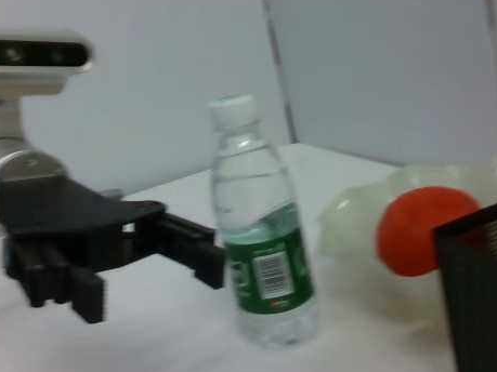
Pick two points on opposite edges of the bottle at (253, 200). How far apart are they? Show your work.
Actual span: about 17.9 cm
Opposite edges: (230, 96), (286, 346)
Span in pixels = sqrt((286 - 230)^2 + (346 - 96)^2) = 256 px
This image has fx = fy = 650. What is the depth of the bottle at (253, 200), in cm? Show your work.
Depth = focal length * actual span / span in pixels = 650 * 17.9 / 256 = 45.4 cm
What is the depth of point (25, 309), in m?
0.62
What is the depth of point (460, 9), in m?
0.64
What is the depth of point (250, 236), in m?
0.44
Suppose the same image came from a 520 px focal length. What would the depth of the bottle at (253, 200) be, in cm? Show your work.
Depth = focal length * actual span / span in pixels = 520 * 17.9 / 256 = 36.4 cm
